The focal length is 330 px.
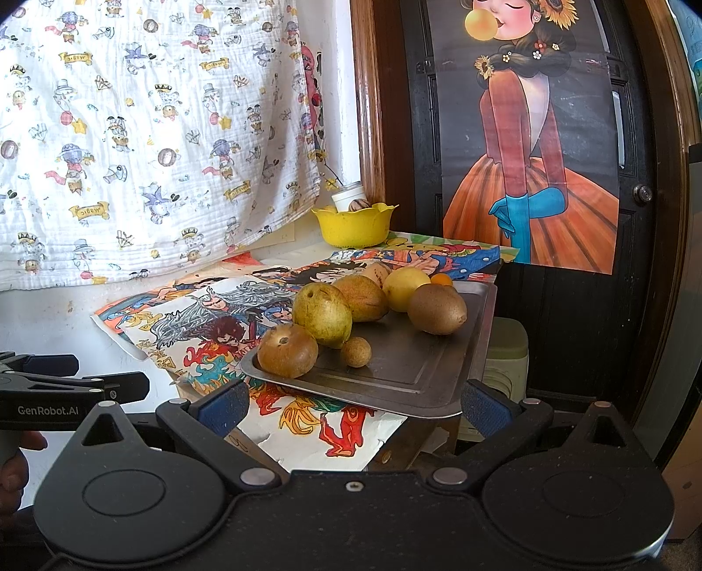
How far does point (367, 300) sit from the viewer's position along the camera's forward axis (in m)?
0.354

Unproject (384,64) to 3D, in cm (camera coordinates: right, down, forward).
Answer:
(8.9, -71.8, 79.7)

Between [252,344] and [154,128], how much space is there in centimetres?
43.1

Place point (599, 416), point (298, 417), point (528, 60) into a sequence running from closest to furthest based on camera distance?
1. point (599, 416)
2. point (298, 417)
3. point (528, 60)

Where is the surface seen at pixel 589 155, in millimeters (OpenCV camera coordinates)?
(702, -442, 720)

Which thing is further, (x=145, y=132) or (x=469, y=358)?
(x=145, y=132)

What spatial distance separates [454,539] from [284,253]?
31.29 inches

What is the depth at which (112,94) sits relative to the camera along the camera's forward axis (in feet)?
1.142

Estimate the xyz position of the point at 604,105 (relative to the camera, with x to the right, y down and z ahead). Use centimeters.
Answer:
(75.1, -59.5, 63.3)

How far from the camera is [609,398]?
2.940 feet

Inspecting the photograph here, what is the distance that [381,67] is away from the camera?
786mm

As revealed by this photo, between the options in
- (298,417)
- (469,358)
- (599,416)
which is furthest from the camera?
(469,358)

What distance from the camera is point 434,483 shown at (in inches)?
2.10

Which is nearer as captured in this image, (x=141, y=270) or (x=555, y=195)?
(x=141, y=270)

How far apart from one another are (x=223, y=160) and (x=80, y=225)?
0.304 meters

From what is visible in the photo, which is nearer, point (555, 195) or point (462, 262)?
point (462, 262)

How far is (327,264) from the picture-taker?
0.663m

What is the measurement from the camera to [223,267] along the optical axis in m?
0.644

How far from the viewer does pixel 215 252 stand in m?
0.603

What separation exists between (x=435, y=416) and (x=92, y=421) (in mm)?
178

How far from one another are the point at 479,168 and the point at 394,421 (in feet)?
3.089

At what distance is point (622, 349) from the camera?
32.65 inches
